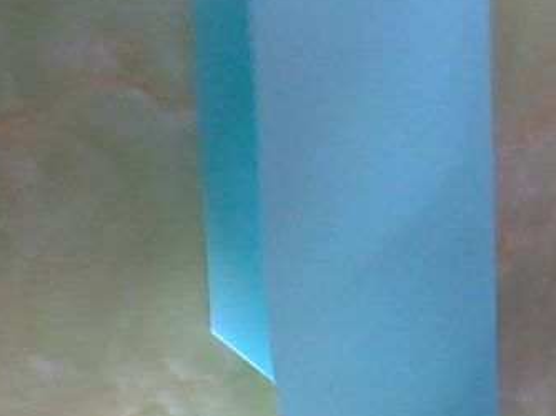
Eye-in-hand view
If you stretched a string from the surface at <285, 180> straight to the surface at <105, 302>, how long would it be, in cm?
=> 5 centimeters
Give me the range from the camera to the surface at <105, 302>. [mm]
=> 148 millimeters
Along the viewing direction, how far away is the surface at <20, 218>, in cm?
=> 14 centimeters
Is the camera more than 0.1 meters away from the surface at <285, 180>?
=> yes
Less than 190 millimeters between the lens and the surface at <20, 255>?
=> yes
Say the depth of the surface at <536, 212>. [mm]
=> 237 millimeters
